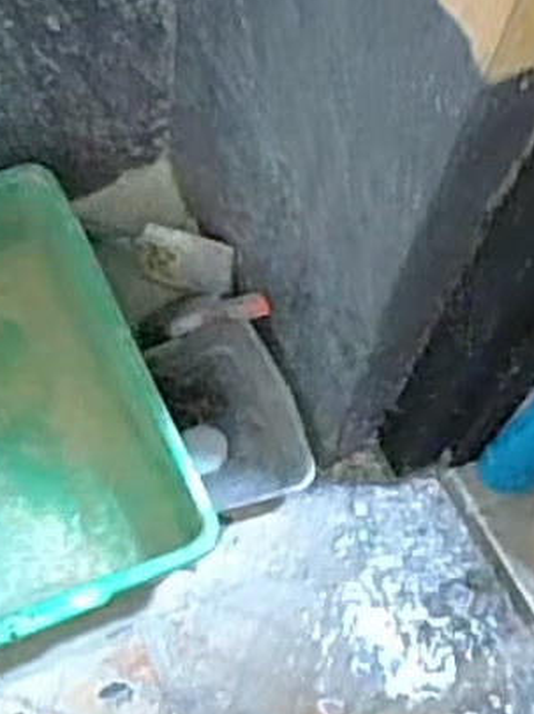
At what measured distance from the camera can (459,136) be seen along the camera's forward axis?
61.4cm

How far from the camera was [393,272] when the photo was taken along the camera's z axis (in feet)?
2.36

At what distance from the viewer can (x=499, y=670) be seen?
898 millimetres

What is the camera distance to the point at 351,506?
950 millimetres

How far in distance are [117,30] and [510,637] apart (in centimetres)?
59.9

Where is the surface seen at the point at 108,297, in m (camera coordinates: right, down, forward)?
(-0.130, -0.049, 0.887)

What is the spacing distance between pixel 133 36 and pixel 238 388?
311 millimetres

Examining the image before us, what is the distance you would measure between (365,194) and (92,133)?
0.37m

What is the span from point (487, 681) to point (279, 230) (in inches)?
16.01

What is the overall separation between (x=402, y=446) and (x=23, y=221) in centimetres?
38.8

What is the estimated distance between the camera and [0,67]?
88.2 cm

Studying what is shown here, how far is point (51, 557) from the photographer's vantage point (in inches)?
34.13

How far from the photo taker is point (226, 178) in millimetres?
963

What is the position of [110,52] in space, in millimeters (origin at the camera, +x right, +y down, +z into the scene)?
(-133, -254, 926)

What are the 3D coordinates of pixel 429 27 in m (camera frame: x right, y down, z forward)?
(0.081, -0.167, 0.583)

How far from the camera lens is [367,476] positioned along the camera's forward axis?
96.8 cm

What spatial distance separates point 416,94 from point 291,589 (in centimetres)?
45.8

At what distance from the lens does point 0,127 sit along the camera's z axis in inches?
36.54
